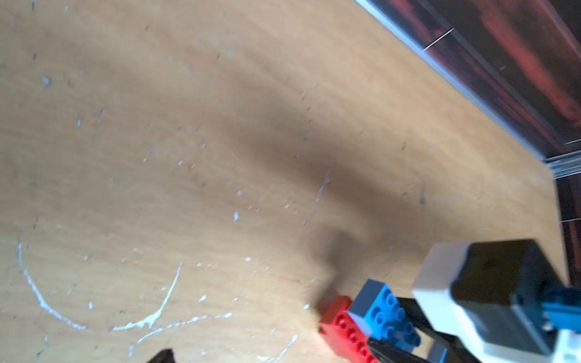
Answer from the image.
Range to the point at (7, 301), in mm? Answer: Approx. 177 mm
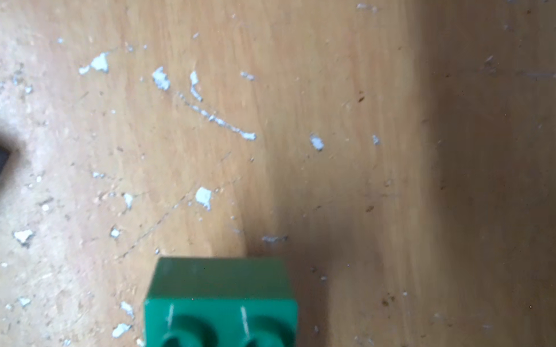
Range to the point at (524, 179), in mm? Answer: Approx. 189 mm
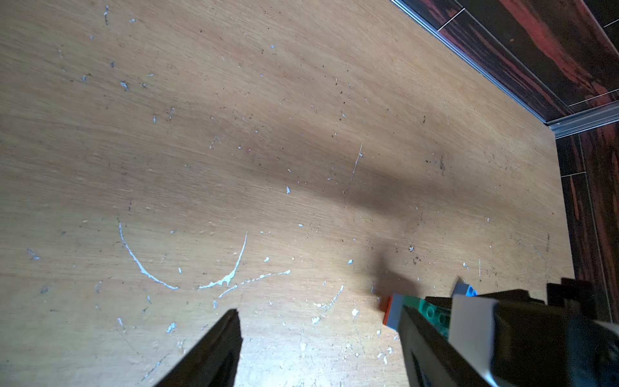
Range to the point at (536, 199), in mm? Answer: Approx. 515 mm
